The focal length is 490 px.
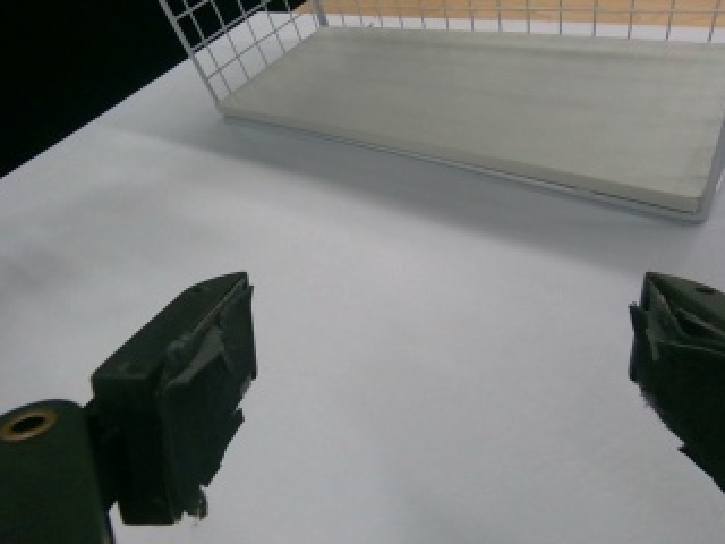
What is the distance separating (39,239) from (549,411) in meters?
0.392

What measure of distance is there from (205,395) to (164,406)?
0.011m

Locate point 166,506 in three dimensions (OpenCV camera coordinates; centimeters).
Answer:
(-2.7, 3.3, 7.0)

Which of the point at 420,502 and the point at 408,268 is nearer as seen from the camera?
the point at 420,502

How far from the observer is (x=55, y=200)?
43.5cm

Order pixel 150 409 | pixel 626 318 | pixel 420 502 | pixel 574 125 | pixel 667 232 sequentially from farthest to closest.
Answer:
pixel 574 125 > pixel 667 232 > pixel 626 318 > pixel 420 502 > pixel 150 409

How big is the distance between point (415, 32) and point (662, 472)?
15.64 inches

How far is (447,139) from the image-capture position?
31.7 centimetres

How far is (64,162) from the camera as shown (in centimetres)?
48.1

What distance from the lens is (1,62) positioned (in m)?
0.653

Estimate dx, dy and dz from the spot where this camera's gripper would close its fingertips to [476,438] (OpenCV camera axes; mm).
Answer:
(29, 62, 87)

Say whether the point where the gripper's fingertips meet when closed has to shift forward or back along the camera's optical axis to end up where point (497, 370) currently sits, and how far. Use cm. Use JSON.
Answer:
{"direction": "forward", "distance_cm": 10.4}

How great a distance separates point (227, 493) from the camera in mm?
216

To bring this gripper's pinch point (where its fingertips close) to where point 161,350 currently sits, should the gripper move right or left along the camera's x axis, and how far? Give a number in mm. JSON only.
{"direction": "left", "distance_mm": 46}

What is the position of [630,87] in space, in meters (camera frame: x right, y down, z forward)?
(0.170, -0.117, 0.297)

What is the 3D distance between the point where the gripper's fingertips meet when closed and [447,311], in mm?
136

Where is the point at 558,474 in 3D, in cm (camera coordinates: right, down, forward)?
(7.4, 7.6, 18.0)

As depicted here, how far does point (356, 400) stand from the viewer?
22.7 cm

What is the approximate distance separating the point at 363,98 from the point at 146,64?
55.8 cm

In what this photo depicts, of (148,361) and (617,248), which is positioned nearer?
(148,361)

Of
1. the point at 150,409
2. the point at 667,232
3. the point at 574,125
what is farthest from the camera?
the point at 574,125

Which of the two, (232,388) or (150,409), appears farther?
(232,388)

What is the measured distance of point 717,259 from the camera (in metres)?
0.216

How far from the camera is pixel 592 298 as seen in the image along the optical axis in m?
0.224

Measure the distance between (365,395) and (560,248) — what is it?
12.4 centimetres

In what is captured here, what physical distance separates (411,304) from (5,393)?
0.238m

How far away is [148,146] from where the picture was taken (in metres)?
0.460
